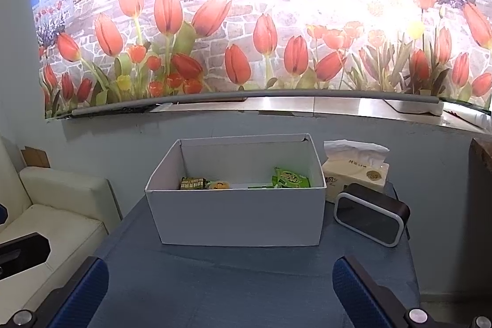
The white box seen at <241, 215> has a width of two hundred seventy-five millimetres.
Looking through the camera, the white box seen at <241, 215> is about four hundred eighteen millimetres away.
